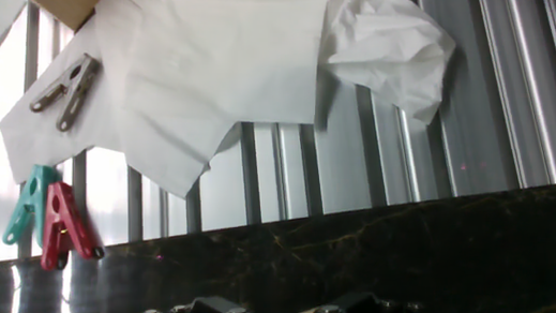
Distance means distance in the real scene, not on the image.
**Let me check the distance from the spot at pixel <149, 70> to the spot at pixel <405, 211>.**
Around 20cm, point to point.

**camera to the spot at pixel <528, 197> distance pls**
Close to 28cm.

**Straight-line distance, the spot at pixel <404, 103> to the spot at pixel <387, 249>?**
Around 9cm, point to point.

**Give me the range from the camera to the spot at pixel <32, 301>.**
Close to 32cm.

